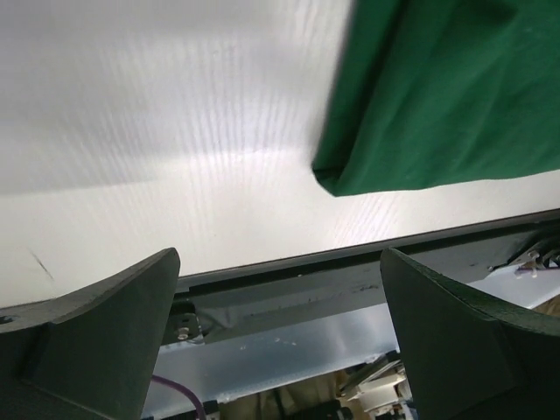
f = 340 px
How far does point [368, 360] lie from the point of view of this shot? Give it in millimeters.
Looks like 829 mm.
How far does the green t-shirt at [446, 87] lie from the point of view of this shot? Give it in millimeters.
Looks like 142 mm.
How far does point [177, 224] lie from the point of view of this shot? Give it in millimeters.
Looks like 210 mm.
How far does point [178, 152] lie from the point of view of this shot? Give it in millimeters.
Looks like 166 mm.
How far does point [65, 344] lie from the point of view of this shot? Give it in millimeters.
Looks like 73 mm.
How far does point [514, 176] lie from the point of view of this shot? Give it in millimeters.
Looks like 223 mm.
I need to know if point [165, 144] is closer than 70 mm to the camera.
no
